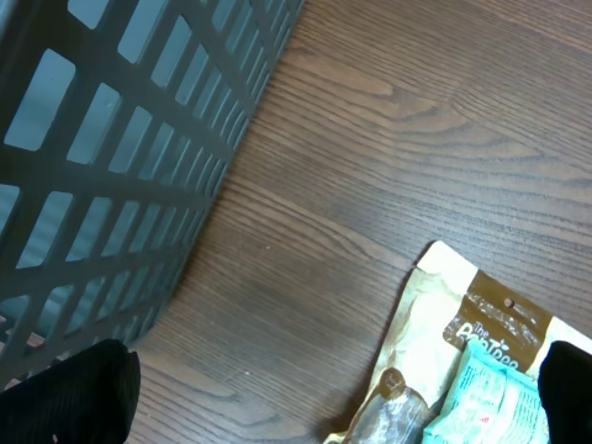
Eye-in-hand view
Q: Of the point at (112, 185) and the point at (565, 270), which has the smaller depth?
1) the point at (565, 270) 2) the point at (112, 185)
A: 2)
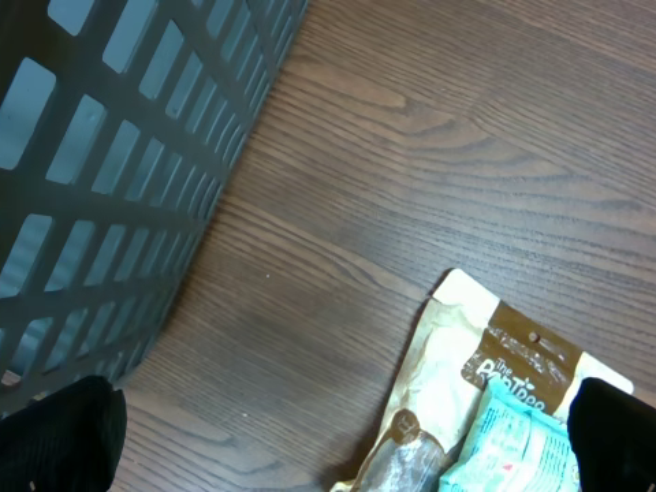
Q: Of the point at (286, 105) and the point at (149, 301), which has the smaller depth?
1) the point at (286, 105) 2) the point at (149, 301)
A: 2)
